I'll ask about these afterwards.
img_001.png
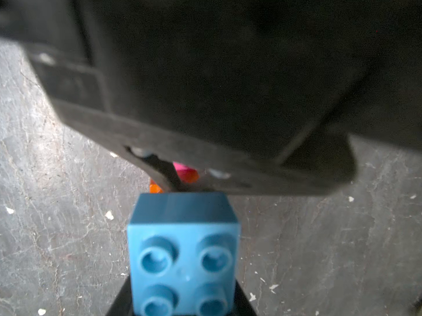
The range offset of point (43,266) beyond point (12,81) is 1.5 inches.
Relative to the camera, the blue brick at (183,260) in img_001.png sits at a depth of 2.3 inches.
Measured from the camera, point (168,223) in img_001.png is 2.3 inches away.
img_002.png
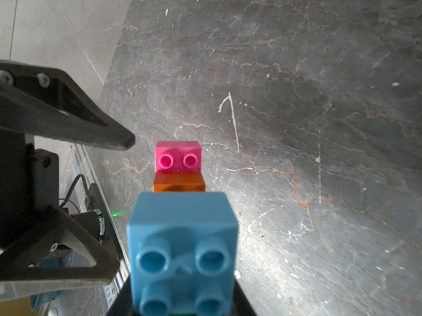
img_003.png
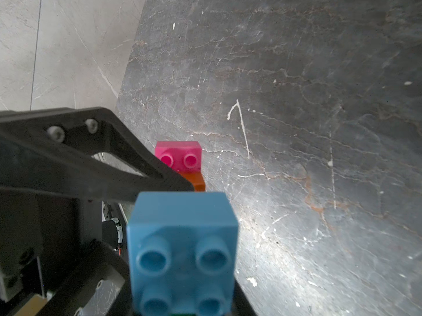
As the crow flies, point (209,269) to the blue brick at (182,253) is 0.4 inches.
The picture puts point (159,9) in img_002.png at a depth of 13.1 inches.
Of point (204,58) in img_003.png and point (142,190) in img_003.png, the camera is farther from point (204,58) in img_003.png.
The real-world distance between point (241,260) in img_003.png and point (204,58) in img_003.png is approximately 10.1 inches.
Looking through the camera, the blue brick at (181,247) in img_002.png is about 2.3 inches away.
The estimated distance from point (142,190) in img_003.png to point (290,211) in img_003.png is 6.4 inches.
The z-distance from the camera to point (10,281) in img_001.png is 5.6 inches.
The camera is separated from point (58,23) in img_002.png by 15.4 inches.
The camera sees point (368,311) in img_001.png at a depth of 10.3 inches.
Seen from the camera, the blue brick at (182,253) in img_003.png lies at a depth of 2.3 inches.
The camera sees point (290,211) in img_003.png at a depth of 8.0 inches.
